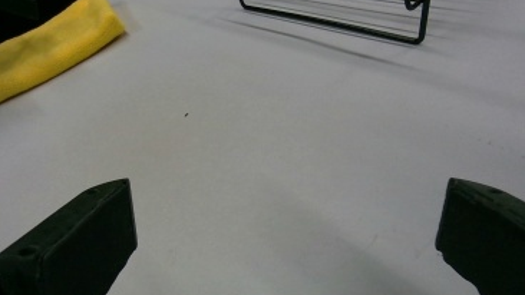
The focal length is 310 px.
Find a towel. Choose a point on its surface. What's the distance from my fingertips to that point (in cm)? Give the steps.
Where the fingertips would meet: pixel (280, 185), depth ≈ 11.2 cm
Towel: pixel (36, 56), depth ≈ 35.5 cm
Ahead = object depth - fingertip depth = 35.5 - 11.2 = 24.3 cm
Right of the fingertips ≈ -26.1 cm
Down from the fingertips ≈ -13.4 cm
Straight-line distance = sqrt(ahead^2 + right^2 + down^2) = sqrt(24.3^2 + (-26.1)^2 + (-13.4)^2) = 38.1 cm
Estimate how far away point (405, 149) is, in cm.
17.2
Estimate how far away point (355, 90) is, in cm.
21.2
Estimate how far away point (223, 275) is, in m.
0.155
